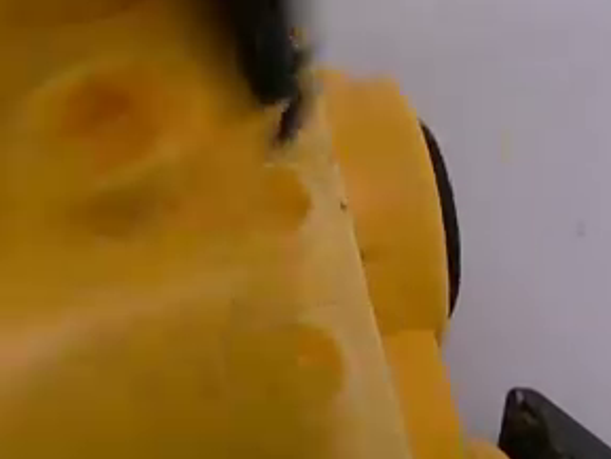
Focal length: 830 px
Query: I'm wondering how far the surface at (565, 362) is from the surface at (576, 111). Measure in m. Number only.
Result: 0.044
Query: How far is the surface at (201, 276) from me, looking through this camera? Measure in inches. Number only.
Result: 2.5
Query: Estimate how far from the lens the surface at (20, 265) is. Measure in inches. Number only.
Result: 2.4
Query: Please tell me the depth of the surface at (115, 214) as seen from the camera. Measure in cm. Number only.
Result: 6.3
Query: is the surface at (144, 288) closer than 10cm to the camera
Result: Yes
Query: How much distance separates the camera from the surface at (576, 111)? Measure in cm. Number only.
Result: 13.5
